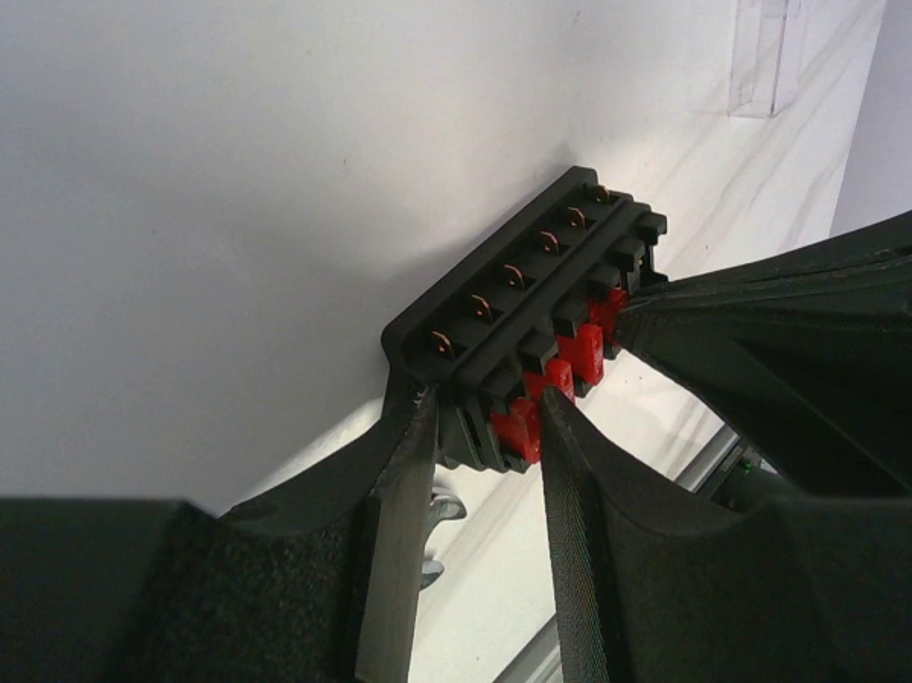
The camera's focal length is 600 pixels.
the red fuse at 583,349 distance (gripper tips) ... 3.7 cm.
